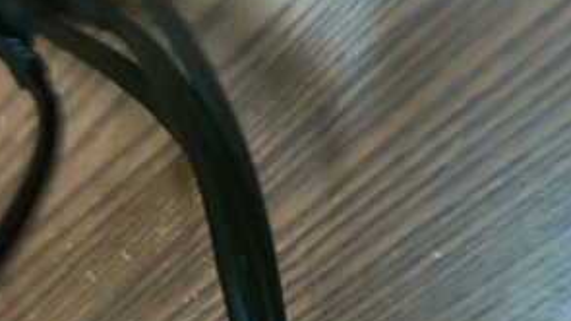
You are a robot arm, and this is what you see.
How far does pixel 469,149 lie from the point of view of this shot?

139 mm

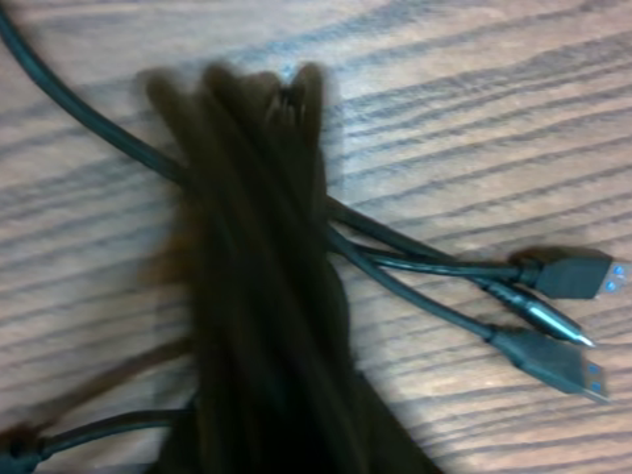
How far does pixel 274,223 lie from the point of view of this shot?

110 mm

